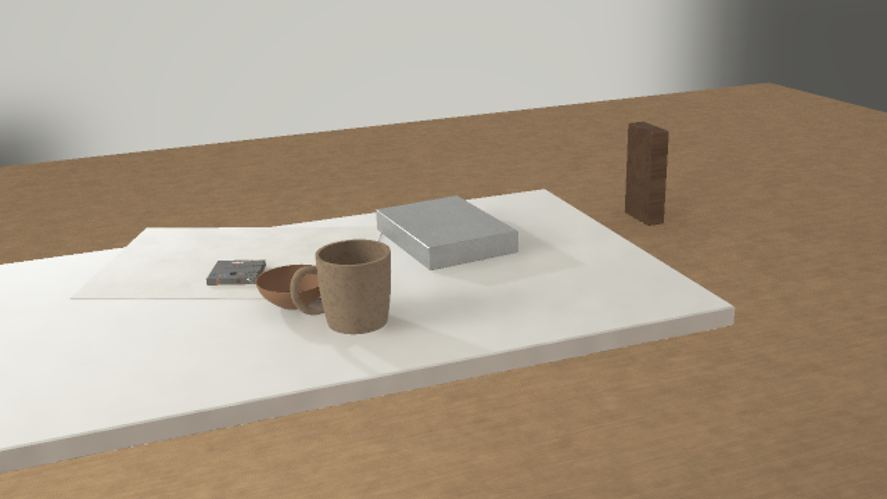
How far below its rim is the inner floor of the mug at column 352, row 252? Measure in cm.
9
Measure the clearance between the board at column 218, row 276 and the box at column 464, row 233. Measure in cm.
20
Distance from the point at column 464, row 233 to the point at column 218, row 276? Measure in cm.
36
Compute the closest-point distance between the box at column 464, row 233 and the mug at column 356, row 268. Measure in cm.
14
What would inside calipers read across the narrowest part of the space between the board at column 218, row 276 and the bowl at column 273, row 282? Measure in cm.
5
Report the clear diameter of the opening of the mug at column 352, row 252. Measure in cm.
8
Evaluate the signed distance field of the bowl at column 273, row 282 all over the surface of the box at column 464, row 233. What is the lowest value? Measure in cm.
15
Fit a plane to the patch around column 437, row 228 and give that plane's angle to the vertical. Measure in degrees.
90
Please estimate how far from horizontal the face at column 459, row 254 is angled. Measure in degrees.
90
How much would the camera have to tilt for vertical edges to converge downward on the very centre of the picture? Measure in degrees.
69
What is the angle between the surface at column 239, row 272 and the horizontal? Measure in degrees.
2
